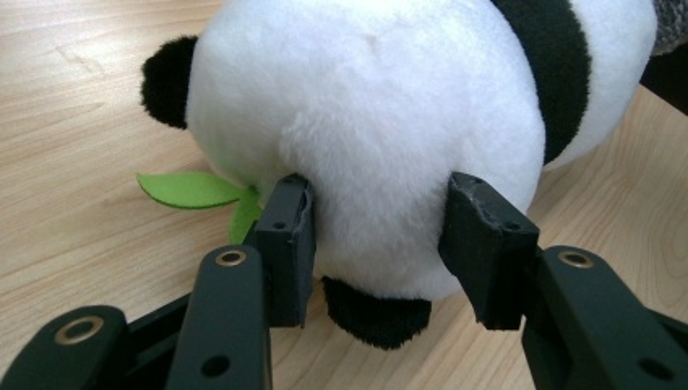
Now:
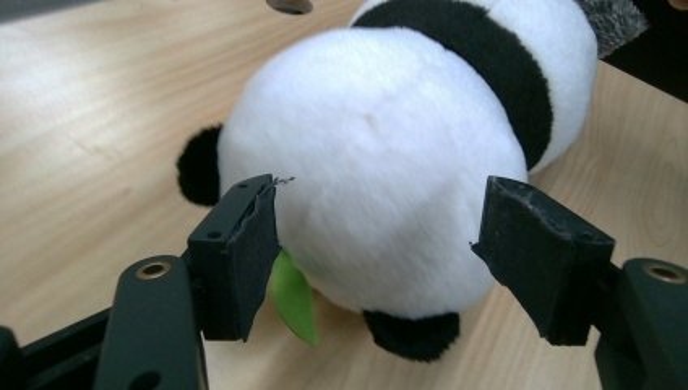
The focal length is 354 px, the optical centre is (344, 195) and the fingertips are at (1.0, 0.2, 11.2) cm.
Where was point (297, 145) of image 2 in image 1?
[277, 55]
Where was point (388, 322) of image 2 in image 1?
[348, 295]
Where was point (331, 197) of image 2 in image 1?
[306, 126]
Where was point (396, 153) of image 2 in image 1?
[397, 89]
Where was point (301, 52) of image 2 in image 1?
out of view
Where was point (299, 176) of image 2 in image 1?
[272, 94]
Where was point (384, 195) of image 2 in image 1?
[371, 136]
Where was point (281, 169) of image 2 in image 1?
[254, 85]
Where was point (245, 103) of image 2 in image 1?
[230, 2]
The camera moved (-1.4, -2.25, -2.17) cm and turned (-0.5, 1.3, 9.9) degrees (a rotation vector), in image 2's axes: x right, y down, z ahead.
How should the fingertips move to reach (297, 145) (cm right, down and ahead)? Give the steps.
In image 1: (277, 55)
Lens distortion: small
Corrected for the turn = (277, 55) rotated by (0.5, -1.3, -9.9) degrees = (245, 65)
Shift in y = 65 - 145 = -80 px
Pixels from centre = 65 - 195 = -130 px
Depth = (focal length · move down - pixels from centre · move ahead) / shift = (354 · (-2.25) - (-130) · (-2.17)) / (-80) = (-796.5 - 282.1) / (-80) = -1078.6 / (-80) = 13.5 cm
Right of the camera = (x - centre x) · depth / focal length = (297 - 344) · 13.5 / 354 = -1.8 cm
Down from the camera = (y - centre y) · depth / focal length = (145 - 195) · 13.5 / 354 = -1.9 cm
Offset = (right, down, depth) - fingertips = (-1.8, -1.9, 13.5) - (1.0, 0.2, 11.2) = (-2.8, -2.1, 2.3) cm
Would the fingertips close on that exact spot? no
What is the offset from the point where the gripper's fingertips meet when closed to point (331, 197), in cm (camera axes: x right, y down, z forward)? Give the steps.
In image 1: (306, 126)
Lens distortion: small
Corrected for the turn = (306, 126) rotated by (0.5, -1.3, -9.9) degrees = (286, 131)
Shift in y = 131 - 197 = -66 px
Pixels from centre = 131 - 195 = -64 px
Depth = (focal length · move down - pixels from centre · move ahead) / shift = (354 · (-2.25) - (-64) · (-2.17)) / (-66) = (-796.5 - 138.88) / (-66) = -935.38 / (-66) = 14.2 cm
Right of the camera = (x - centre x) · depth / focal length = (331 - 344) · 14.2 / 354 = -0.5 cm
Down from the camera = (y - centre y) · depth / focal length = (197 - 195) · 14.2 / 354 = 0.1 cm
Offset = (right, down, depth) - fingertips = (-0.5, 0.1, 14.2) - (1.0, 0.2, 11.2) = (-1.5, -0.1, 3.0) cm
Would the fingertips close on that exact spot? no
